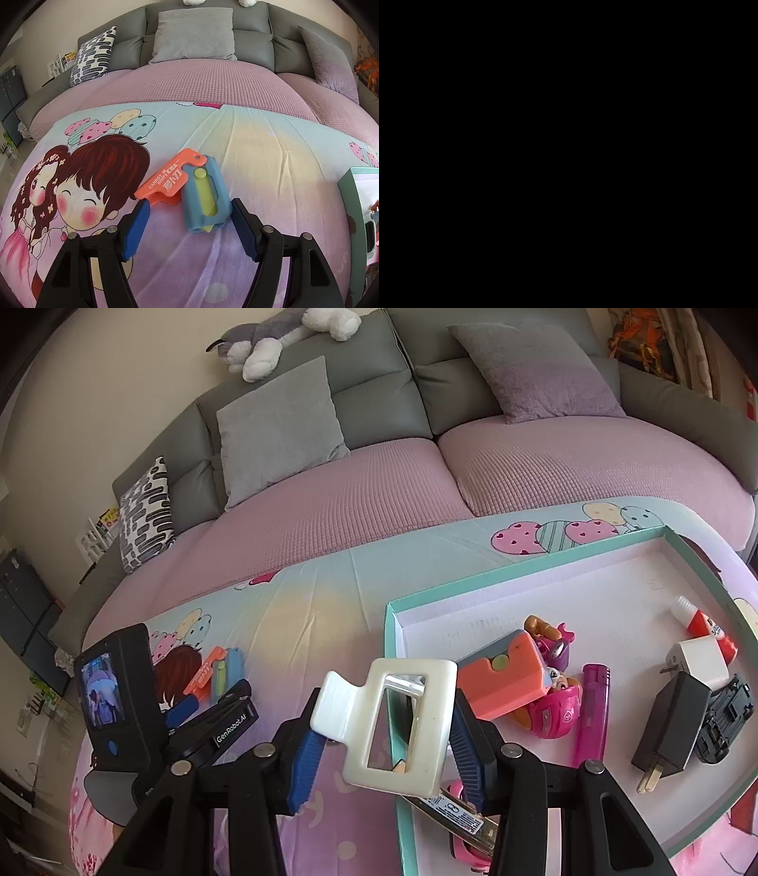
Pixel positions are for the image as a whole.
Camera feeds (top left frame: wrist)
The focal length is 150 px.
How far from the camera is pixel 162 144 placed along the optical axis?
176mm

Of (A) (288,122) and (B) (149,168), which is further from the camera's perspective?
(A) (288,122)

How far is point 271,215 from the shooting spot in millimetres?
111

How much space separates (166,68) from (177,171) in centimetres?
47.1

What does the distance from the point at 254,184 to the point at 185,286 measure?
11.2cm

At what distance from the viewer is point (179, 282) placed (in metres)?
0.084

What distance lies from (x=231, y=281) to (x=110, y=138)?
22.7 centimetres

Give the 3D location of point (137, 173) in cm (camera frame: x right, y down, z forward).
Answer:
(-5.5, 1.1, 14.9)

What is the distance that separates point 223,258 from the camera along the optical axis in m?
0.094

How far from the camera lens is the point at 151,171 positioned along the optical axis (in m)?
0.150

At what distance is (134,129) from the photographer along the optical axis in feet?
0.661

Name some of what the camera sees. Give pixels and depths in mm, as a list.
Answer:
- orange carrot-knife toy (166,181): 120 mm
- blue carrot-knife toy (206,195): 115 mm

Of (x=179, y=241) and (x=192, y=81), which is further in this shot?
(x=192, y=81)

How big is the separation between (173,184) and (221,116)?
14.0 cm

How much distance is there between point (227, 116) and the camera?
0.679 ft

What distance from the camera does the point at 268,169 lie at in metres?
0.141

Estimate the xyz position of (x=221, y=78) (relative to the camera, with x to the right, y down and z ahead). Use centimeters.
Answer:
(8.5, -22.5, 33.3)

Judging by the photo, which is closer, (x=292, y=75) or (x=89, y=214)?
(x=89, y=214)
